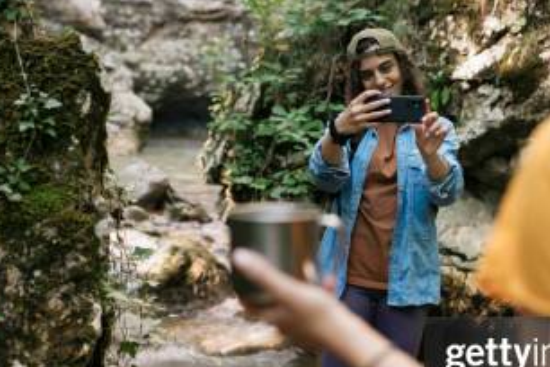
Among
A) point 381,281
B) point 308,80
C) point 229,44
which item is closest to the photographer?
point 381,281

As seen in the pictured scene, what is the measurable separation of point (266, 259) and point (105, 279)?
6.67 feet

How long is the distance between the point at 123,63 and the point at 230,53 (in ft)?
8.28

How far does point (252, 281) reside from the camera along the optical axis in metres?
1.07

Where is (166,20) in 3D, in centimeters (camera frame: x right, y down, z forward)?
(-220, -330, 1663)

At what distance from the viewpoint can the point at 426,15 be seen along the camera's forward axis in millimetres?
5803

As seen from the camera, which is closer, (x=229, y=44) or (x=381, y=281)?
(x=381, y=281)

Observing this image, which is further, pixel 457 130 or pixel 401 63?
pixel 457 130

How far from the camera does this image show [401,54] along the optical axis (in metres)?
3.07

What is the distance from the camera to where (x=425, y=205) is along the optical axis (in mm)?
2955

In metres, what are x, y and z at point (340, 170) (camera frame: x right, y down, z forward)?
(0.25, -0.05, 2.94)

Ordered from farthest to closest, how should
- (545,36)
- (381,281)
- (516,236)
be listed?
(545,36), (381,281), (516,236)

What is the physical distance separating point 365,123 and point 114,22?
578 inches

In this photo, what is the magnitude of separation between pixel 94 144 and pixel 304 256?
7.55 ft

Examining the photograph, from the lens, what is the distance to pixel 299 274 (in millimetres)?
1126

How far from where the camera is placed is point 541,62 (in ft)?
16.8

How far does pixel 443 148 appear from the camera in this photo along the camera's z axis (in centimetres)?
288

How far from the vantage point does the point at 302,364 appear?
21.0 ft

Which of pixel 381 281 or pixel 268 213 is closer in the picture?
pixel 268 213

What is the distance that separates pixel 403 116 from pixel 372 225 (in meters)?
0.45

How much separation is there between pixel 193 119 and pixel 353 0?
37.7 feet

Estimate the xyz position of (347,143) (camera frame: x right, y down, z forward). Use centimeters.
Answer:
(28, -15, 302)

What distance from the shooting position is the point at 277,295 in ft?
3.38
